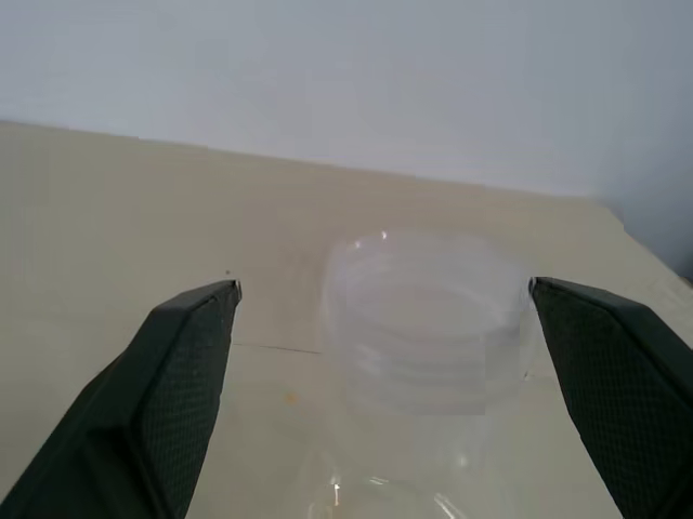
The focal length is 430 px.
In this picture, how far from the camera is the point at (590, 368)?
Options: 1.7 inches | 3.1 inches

3.1 inches

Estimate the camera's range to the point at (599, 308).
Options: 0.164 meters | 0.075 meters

0.075 meters

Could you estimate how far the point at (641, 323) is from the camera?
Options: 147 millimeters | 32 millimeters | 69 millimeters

69 millimeters

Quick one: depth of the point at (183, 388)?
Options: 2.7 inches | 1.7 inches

2.7 inches

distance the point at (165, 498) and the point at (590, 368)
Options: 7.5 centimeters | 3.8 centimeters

7.5 centimeters

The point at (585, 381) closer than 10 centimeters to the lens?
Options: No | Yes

Yes

